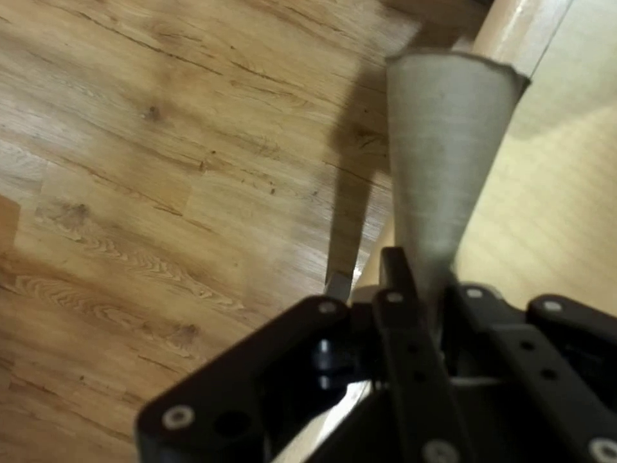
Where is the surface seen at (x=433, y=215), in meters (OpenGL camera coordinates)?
(0.039, 0.005, -0.146)

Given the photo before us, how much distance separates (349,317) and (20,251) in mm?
1258

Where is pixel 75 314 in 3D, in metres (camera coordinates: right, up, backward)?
(-0.573, -0.204, -1.186)

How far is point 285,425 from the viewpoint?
0.10m

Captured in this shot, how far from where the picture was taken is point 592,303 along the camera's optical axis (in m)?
0.21

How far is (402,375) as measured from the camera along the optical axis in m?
0.09

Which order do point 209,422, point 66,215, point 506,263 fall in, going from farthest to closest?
point 66,215 > point 506,263 > point 209,422

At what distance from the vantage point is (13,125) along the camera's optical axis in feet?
3.57

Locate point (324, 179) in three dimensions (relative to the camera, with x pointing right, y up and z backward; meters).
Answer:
(0.034, 0.111, -0.996)

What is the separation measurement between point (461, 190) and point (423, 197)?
0.01 m

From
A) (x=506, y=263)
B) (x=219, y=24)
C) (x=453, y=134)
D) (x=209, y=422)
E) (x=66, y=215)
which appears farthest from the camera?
(x=66, y=215)

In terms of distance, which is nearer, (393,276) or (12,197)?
(393,276)

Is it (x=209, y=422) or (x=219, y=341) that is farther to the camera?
(x=219, y=341)

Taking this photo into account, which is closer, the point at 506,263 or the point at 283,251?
the point at 506,263

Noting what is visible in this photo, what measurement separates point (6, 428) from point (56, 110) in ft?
2.87

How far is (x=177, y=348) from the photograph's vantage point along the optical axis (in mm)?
1166

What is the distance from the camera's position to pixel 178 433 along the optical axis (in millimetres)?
82

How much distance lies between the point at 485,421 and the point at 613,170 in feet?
0.51

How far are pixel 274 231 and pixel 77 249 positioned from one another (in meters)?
0.48

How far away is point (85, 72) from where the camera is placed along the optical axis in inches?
40.74

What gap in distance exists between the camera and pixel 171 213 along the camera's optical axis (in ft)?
3.54

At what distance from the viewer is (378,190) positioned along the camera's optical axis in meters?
0.98

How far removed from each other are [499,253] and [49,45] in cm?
112.0
